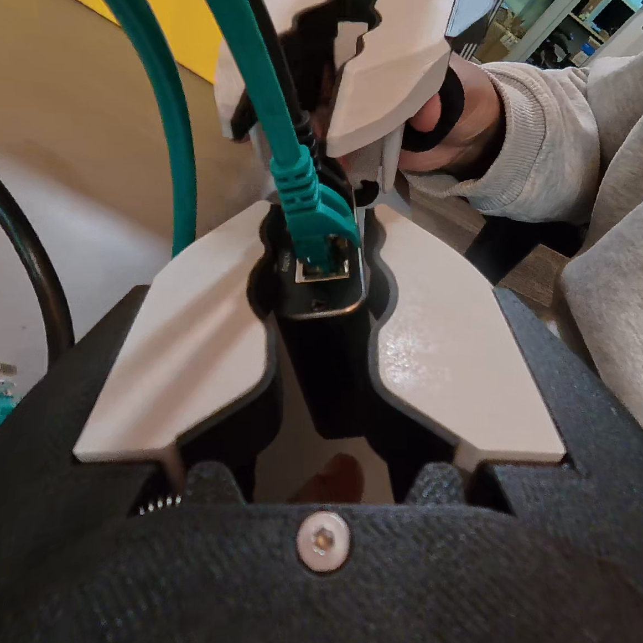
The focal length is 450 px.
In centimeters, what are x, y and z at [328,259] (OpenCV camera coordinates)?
(0.2, -1.6, 10.7)

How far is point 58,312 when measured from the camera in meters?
0.123

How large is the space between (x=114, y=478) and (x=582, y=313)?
0.891 ft

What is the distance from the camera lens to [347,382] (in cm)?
11.9

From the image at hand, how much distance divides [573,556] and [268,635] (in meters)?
0.033

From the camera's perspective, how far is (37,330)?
0.498 feet

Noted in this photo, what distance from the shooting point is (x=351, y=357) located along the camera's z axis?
112mm

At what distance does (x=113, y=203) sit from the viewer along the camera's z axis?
189mm

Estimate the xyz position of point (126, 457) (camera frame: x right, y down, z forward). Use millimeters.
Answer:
(-27, 18, 68)

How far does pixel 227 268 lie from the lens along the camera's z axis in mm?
98

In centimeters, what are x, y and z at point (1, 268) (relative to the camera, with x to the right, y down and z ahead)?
(-10.9, -2.0, 15.4)

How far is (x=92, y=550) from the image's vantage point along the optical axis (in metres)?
0.056

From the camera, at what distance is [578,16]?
3.464 metres

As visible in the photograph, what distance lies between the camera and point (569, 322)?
286 mm
